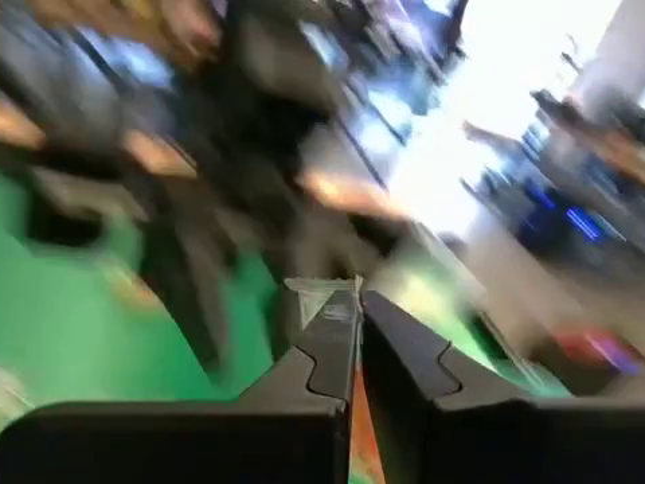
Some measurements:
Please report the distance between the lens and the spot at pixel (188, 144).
8.0 in
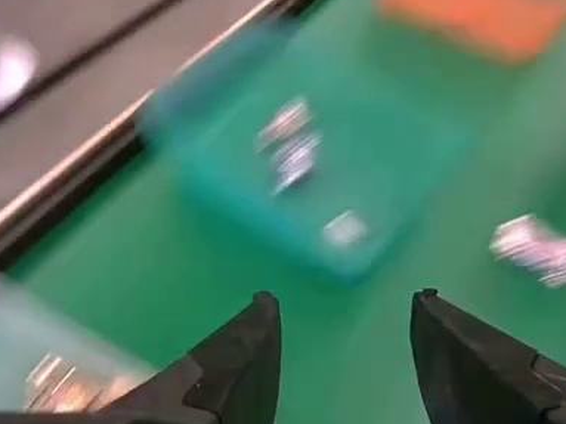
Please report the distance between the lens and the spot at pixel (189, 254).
13.0 in
